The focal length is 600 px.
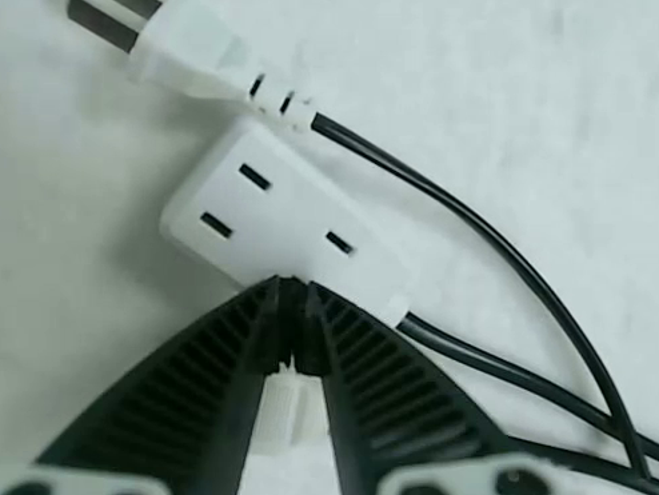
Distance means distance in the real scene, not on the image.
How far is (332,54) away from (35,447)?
0.12m

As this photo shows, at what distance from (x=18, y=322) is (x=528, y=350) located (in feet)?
0.43

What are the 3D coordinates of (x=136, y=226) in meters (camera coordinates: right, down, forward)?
(-0.044, -0.005, 0.138)

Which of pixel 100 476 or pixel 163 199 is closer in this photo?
pixel 100 476

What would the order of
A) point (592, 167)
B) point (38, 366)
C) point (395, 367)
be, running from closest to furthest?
1. point (395, 367)
2. point (38, 366)
3. point (592, 167)

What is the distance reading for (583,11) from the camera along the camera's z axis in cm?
16.6

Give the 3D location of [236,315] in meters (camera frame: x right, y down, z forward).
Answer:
(-0.019, 0.014, 0.121)

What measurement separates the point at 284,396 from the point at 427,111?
80 millimetres

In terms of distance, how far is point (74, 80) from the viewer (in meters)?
0.13

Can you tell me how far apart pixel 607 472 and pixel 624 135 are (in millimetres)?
97

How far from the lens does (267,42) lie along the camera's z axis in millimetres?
142

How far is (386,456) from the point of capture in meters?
0.09

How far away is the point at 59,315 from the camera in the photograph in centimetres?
13.4

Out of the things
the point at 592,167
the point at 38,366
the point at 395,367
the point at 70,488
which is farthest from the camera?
the point at 592,167

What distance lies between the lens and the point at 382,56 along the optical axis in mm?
151

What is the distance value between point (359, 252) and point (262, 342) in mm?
37

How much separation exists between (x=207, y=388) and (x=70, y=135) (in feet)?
0.22

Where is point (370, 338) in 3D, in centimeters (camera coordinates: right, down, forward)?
(0.8, 1.7, 11.3)

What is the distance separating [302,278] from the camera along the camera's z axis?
14.2 cm

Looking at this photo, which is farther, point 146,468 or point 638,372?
point 638,372

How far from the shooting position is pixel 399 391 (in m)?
0.10

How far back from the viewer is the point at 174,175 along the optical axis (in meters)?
0.14

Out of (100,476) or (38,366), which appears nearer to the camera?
(100,476)
